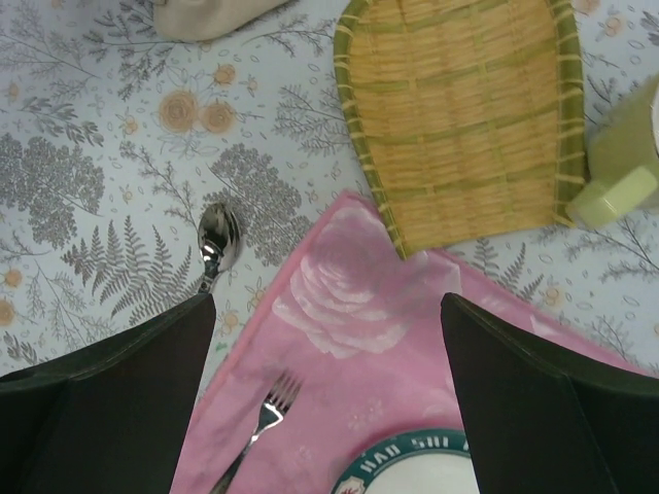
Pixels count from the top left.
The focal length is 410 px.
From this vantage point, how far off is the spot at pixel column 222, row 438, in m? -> Roughly 0.359 m from the viewpoint.
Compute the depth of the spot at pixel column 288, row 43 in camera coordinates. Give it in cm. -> About 35.1 cm.
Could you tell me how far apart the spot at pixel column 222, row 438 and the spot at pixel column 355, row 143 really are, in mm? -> I get 279 mm.
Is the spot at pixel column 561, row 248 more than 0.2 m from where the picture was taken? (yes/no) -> yes
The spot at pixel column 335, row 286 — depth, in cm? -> Maybe 33.8 cm.
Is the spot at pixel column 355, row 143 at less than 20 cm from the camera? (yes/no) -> no
